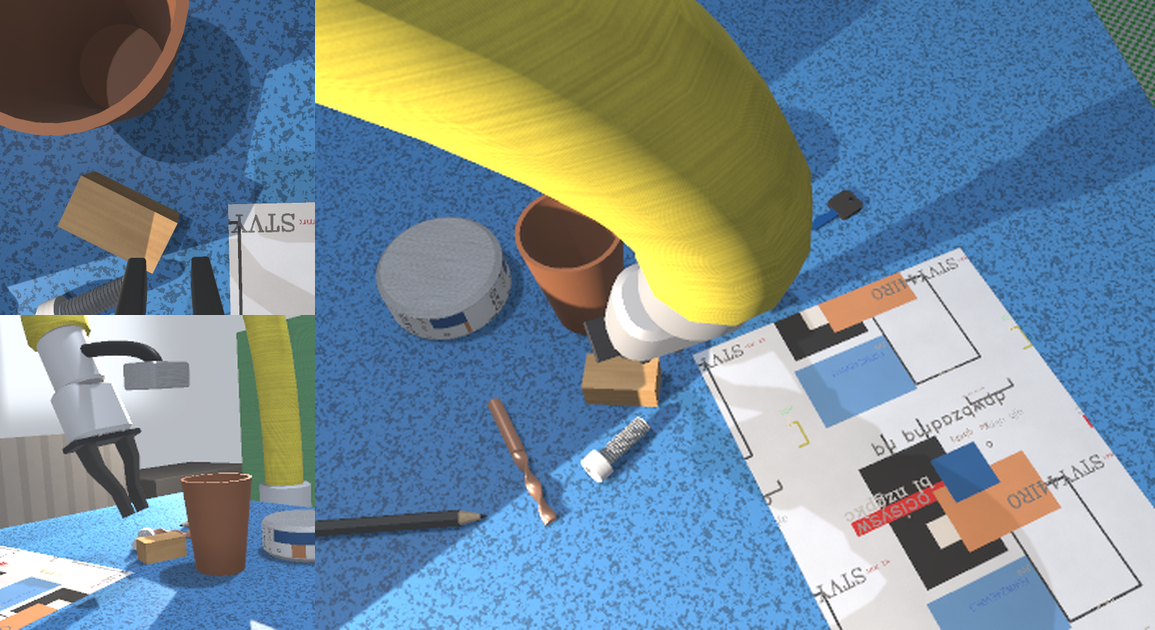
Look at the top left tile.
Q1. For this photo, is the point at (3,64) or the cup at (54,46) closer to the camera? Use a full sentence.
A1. In the depth comparison of the point at (3,64) and the cup at (54,46), the closer one is the point at (3,64).

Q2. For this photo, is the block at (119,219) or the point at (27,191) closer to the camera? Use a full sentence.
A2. In the depth comparison of the block at (119,219) and the point at (27,191), the closer one is the block at (119,219).

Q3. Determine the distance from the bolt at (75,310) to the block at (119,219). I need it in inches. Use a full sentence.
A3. Taking depth into account, the bolt at (75,310) and the block at (119,219) are 2.0 in apart.

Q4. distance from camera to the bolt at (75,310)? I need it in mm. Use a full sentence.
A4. The z-distance from the camera to the bolt at (75,310) is 164 mm.

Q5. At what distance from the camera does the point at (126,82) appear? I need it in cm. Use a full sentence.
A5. The point at (126,82) has a depth from the camera of 16.7 cm.

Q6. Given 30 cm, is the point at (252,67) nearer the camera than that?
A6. Yes.

